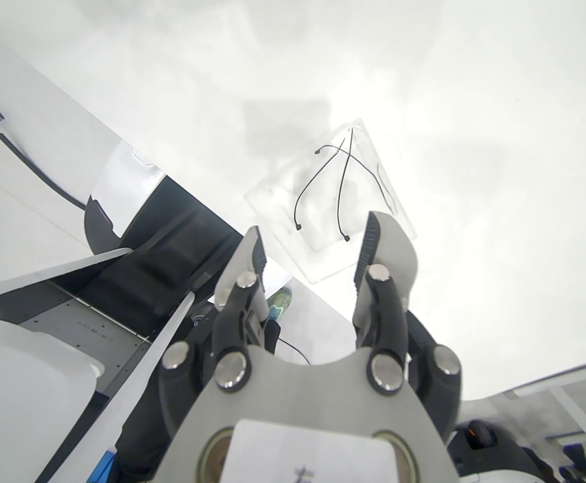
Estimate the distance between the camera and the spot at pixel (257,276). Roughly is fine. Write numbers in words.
Eighty-nine millimetres.
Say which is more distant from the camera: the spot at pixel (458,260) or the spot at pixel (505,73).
The spot at pixel (458,260).
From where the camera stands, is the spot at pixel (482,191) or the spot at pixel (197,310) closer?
The spot at pixel (482,191).
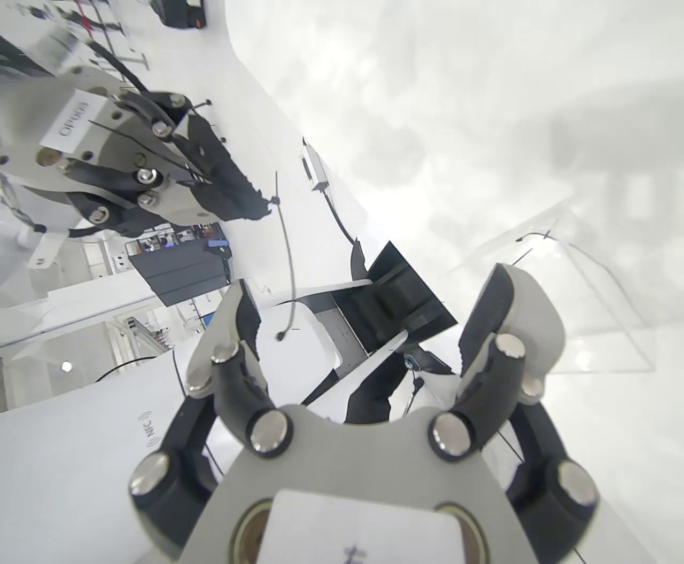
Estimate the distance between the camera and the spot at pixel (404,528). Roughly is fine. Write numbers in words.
Forty-six millimetres.
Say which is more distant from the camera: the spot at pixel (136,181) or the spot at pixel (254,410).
The spot at pixel (136,181).
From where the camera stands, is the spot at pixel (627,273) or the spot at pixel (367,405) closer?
The spot at pixel (627,273).
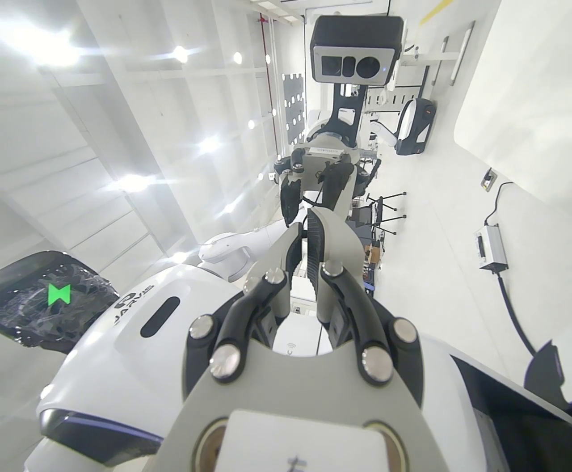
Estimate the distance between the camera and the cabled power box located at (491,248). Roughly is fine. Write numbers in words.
One thousand one hundred forty-eight millimetres.
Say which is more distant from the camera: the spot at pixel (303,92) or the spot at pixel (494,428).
The spot at pixel (303,92).
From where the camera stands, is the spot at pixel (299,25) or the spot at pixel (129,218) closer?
The spot at pixel (129,218).
